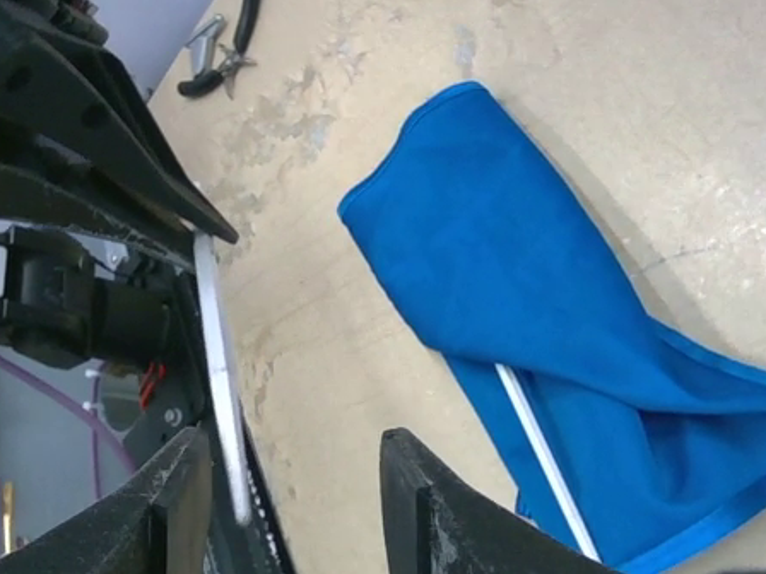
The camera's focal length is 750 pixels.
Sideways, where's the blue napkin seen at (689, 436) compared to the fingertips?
right by 14.8 centimeters
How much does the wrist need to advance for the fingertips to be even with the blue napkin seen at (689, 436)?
around 7.1 centimeters
